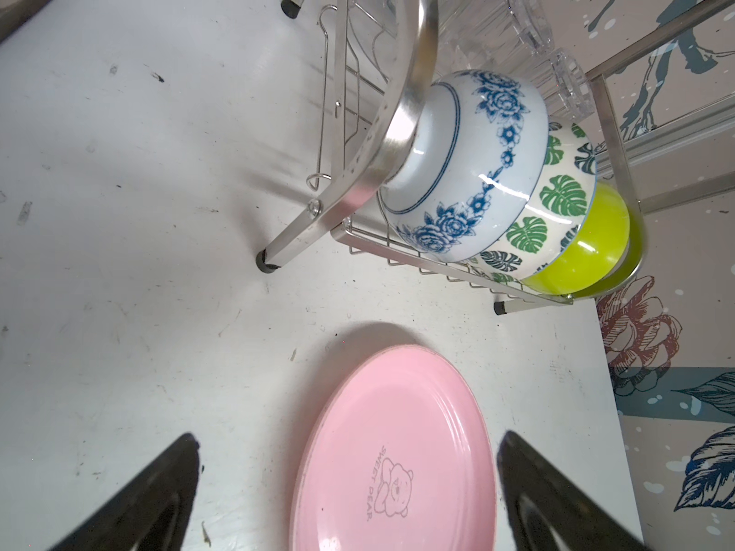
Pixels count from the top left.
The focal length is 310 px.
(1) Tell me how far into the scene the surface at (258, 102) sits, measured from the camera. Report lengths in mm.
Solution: That's 236 millimetres.
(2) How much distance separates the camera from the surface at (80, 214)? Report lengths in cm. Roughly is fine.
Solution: Close to 15 centimetres.
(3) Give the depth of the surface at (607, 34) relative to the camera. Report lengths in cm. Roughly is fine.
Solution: Somewhere near 50 centimetres.
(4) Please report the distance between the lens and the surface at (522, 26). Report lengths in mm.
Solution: The depth is 250 millimetres.
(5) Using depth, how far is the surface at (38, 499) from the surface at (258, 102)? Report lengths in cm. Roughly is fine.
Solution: Somewhere around 25 centimetres.
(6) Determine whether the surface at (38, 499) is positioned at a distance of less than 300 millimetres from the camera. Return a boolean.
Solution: true
